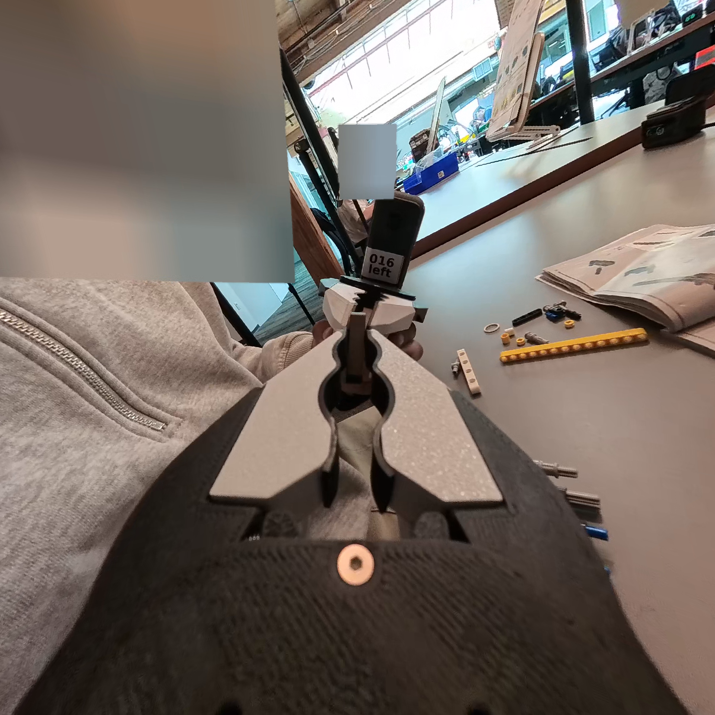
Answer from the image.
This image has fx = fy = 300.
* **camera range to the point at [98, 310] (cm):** 19.7
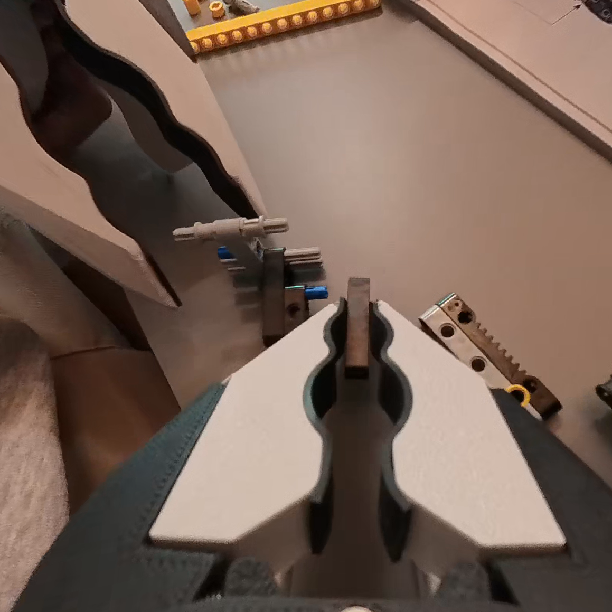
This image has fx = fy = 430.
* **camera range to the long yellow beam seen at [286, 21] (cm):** 23.4
